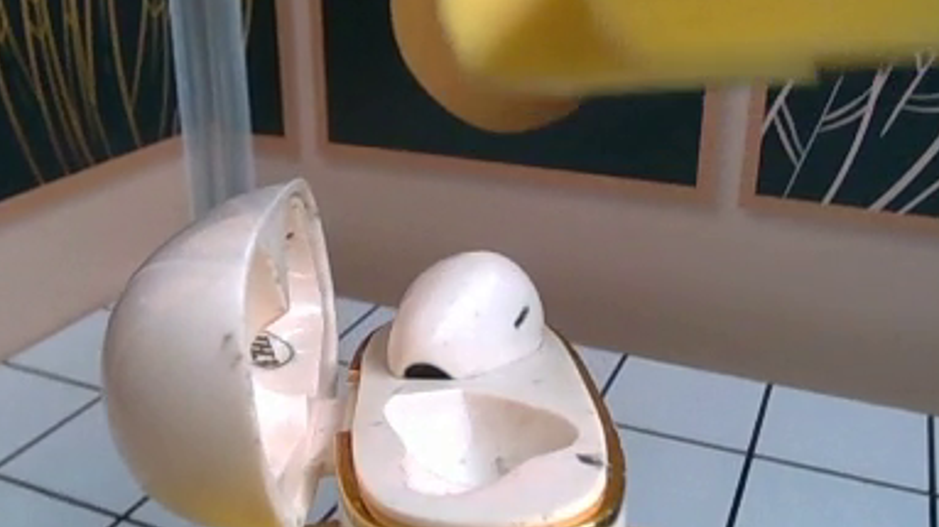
How is the earbud positioned relative to the camera? Give its x, y, z in inches, where the axes are x right, y down, z forward. 0.0, 0.3, 3.6
Tell me the coordinates of the lid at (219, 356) in the camera's frame of reference, where the axes are x right, y down, z forward, in inches. -0.6, 0.3, 2.5
